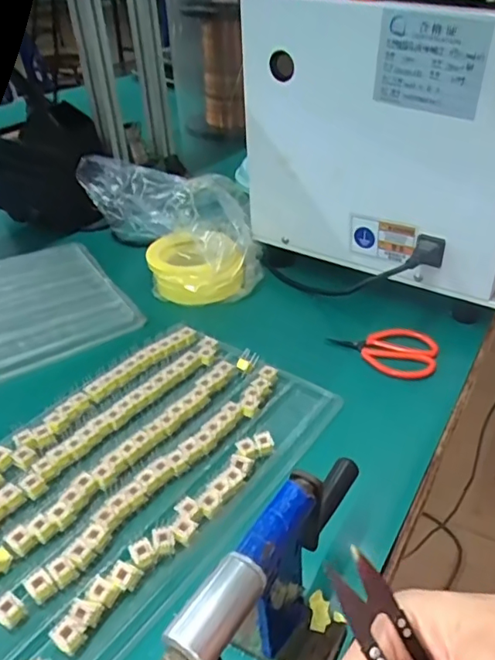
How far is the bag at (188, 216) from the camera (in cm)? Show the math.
Edges: (80, 160), (260, 279)
True size across the line of sight ≈ 27.5 cm
Size in the image = √((260 − 80)² + (279 − 160)²) = 216 px
Focal length ≈ 540 px
Depth = focal length × true size ÷ size in the image = 540 × 27.5 ÷ 216 = 68.8 cm
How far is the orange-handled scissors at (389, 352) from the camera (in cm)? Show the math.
Edges: (327, 341), (437, 357)
True size across the line of sight ≈ 11.7 cm
Size in the image = √((437 − 327)² + (357 − 341)²) = 111 px
Depth = focal length × true size ÷ size in the image = 540 × 11.7 ÷ 111 = 56.9 cm
